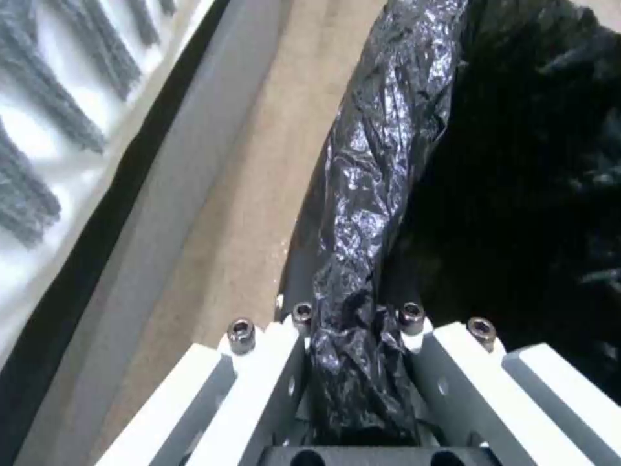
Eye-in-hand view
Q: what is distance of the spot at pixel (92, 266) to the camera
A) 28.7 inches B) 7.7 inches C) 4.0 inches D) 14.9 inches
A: D
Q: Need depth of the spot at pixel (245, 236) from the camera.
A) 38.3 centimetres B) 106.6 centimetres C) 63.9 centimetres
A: C
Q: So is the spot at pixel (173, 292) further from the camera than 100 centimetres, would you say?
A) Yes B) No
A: B
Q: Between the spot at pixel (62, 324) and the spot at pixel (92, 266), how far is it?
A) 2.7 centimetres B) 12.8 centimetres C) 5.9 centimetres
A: C
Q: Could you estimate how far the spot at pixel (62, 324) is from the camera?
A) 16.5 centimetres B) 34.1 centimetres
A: B
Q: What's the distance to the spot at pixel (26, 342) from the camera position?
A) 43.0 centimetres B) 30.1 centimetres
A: B
